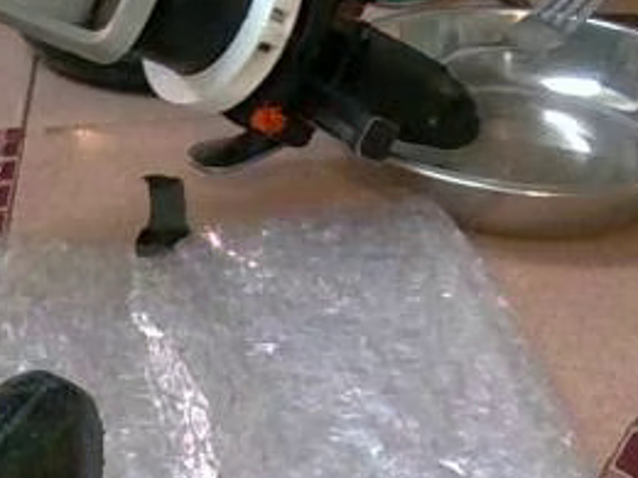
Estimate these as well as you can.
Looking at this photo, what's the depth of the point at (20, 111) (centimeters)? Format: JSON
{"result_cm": 44.0}
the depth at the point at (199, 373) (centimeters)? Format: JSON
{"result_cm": 26.2}
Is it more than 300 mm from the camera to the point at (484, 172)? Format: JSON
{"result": true}
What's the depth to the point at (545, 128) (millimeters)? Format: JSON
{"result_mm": 412}
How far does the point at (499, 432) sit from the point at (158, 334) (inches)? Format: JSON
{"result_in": 3.9}
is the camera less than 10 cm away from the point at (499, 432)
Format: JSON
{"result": false}
